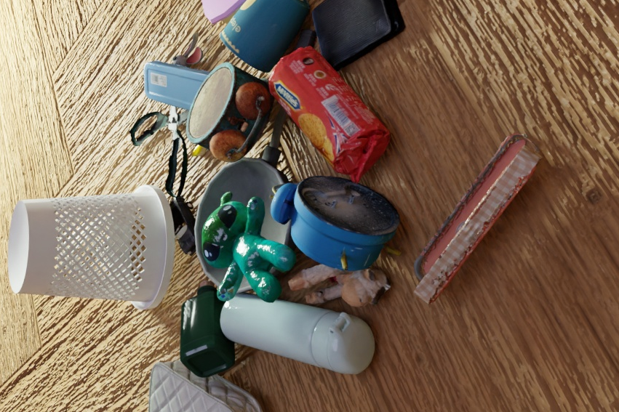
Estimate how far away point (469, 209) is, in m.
0.632
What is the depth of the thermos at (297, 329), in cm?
79.9
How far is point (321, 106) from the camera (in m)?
0.741
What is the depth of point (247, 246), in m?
0.772
